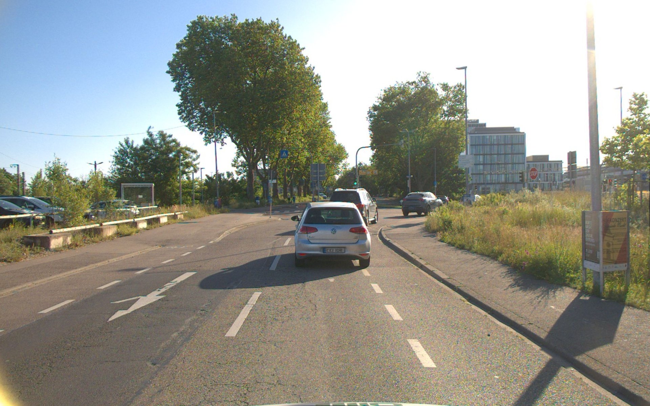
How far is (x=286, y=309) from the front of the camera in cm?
762

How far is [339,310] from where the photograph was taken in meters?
7.55

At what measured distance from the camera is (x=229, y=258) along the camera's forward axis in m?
14.5

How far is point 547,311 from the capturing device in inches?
292

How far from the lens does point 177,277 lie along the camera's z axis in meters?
11.1

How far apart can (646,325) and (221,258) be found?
10.6m

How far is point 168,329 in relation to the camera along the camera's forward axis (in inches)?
253

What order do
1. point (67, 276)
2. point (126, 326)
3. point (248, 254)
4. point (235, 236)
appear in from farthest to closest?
point (235, 236) → point (248, 254) → point (67, 276) → point (126, 326)

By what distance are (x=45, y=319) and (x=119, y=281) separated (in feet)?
11.1

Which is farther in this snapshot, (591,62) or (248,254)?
(248,254)

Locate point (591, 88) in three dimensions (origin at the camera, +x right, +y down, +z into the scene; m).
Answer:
(4.14, -1.69, 8.66)

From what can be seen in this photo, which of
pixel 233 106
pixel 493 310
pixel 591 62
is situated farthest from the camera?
pixel 233 106

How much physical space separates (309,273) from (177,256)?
603 centimetres

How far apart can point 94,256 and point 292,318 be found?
10877mm

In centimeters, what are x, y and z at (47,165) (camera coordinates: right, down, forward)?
(-1247, -143, 2407)

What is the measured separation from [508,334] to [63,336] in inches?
205

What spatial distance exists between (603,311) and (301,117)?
62.2m

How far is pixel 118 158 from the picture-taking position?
43043mm

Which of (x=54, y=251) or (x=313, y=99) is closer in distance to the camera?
(x=54, y=251)

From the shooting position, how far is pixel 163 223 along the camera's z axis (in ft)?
95.4

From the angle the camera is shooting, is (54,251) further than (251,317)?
Yes

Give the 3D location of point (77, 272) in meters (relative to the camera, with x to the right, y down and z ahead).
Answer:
(-5.87, 1.61, 12.69)

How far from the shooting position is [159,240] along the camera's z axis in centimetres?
2127
